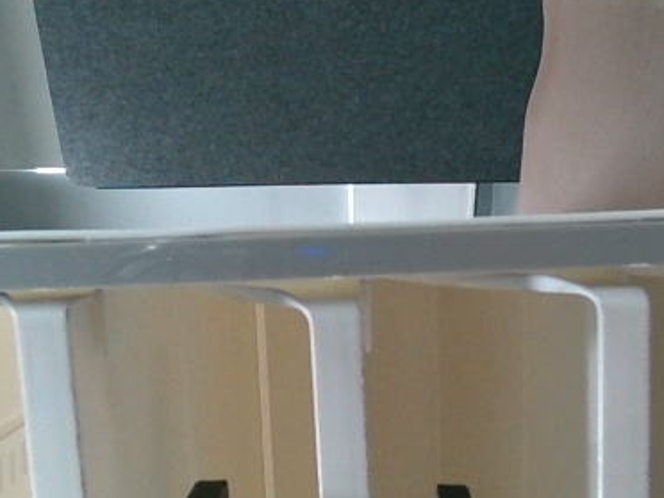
### If you stretched a string from the surface at <572, 482> straight to the surface at <423, 225>, how long would it be?
a: 1.2 in
b: 5.4 in
c: 2.0 in
d: 3.3 in
d

### Is it the case that the surface at <359, 334> is closer to the camera than the surface at <605, 190>?
a: Yes
b: No
a

### How far does the surface at <572, 482> lie from the point of view of this shot?
a: 2.5 in
b: 11.9 in
c: 4.1 in
d: 7.0 in
d

### what is distance of the surface at <423, 225> to the camera
a: 9.2 in
b: 6.1 in
b

### What depth would a depth sensor at the camera report for the surface at <336, 477>?
a: 3.3 in
b: 12.1 in
c: 6.4 in
c

### Please report the distance between the lens and the surface at <338, 393>.
a: 12.3 in
b: 6.3 in
b

### How much distance lies between the surface at <338, 393> and the surface at <359, 334>, point to point?
0.6 in

### From the camera, how far is the surface at <552, 273>?
a: 6.3 in
b: 10.7 in
a

